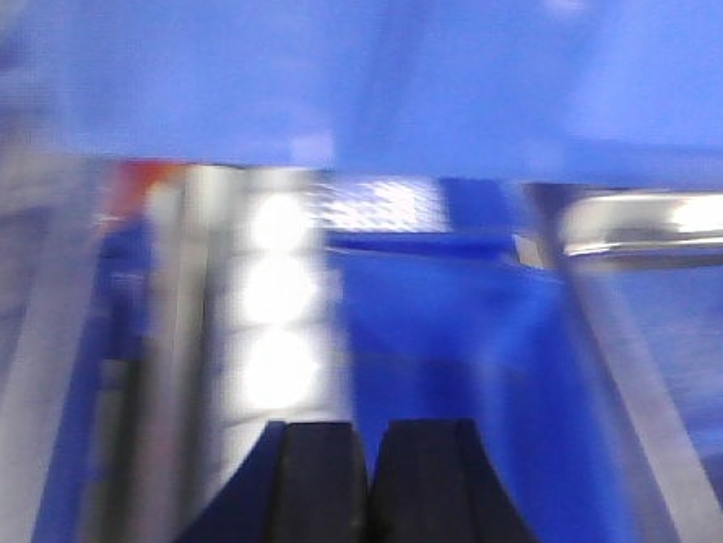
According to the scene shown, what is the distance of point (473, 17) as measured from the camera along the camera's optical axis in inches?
10.20

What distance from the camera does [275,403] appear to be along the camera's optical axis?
0.28 m

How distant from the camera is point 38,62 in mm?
256

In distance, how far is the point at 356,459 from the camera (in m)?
0.11

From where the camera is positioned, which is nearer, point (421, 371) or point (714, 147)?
point (714, 147)

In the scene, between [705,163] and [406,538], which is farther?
[705,163]

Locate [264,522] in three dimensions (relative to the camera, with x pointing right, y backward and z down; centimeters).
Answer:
(-1.1, -9.5, 2.9)

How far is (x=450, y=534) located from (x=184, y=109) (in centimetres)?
21.5

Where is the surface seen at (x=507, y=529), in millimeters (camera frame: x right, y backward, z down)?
(17, -94, 29)

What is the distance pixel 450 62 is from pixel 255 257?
0.11 meters

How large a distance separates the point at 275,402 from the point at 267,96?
0.346ft

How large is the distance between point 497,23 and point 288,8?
69 millimetres

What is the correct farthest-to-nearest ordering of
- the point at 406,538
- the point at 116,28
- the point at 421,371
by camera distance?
the point at 421,371, the point at 116,28, the point at 406,538

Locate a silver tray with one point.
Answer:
(717, 221)

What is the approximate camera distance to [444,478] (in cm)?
10.4

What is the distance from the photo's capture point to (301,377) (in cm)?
28.8

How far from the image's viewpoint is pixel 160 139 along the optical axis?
284 millimetres

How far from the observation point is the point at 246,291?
0.32 m
